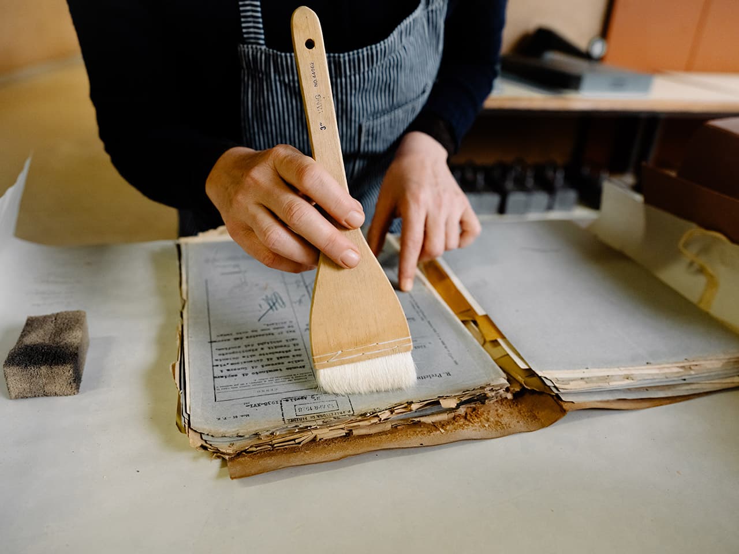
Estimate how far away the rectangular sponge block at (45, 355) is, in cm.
48.0
